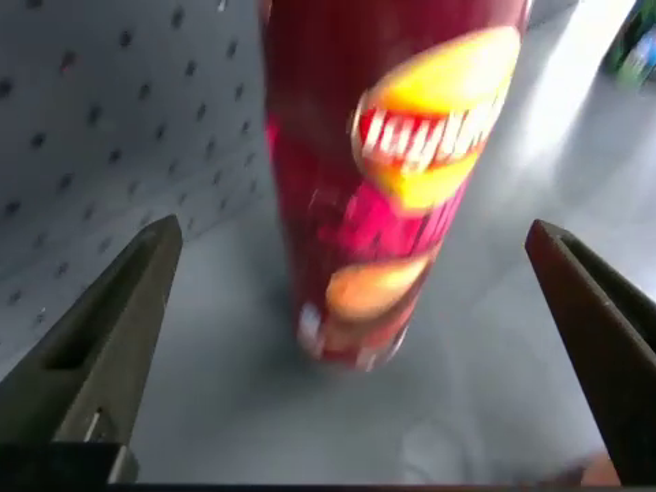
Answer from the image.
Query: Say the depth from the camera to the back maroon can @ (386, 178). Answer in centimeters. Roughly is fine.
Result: approximately 12 cm
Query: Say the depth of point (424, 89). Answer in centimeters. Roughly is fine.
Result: approximately 10 cm
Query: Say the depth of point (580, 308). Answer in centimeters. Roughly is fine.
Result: approximately 10 cm
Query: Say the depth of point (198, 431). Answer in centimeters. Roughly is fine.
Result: approximately 22 cm
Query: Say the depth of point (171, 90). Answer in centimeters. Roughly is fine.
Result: approximately 23 cm
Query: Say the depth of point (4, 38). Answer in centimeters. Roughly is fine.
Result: approximately 17 cm
